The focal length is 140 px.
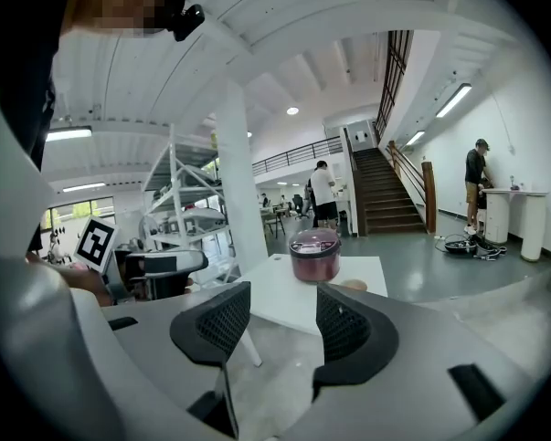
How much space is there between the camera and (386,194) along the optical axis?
9.356 feet

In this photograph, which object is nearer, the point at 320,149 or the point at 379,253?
the point at 379,253

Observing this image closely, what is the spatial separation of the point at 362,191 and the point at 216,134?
2.48m

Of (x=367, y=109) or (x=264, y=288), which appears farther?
(x=367, y=109)

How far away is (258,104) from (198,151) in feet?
22.25

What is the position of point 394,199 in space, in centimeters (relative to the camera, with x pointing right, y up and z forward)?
(279.7, 48.3, 260.7)

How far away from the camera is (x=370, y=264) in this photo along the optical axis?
689 mm

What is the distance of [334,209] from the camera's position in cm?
257.3

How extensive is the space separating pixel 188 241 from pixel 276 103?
787.0cm

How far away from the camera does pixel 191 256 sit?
0.528 feet

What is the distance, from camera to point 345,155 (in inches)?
90.73

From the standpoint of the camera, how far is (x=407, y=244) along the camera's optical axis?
5.361 ft

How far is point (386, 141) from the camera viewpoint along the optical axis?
3335mm

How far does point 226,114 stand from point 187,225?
1130 mm

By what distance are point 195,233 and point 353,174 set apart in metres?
2.63

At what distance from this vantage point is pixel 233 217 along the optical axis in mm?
1258

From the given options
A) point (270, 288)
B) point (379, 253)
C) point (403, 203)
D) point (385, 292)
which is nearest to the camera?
point (385, 292)

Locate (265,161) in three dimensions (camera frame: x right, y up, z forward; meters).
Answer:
(-0.601, 3.488, 7.675)

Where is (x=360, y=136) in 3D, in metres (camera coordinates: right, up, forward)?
(4.377, 4.345, 5.723)

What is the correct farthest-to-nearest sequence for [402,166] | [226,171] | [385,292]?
[402,166] > [226,171] > [385,292]

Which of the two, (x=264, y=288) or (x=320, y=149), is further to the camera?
(x=320, y=149)

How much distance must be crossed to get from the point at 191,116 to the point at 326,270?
2.50 metres

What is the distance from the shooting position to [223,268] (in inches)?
52.99
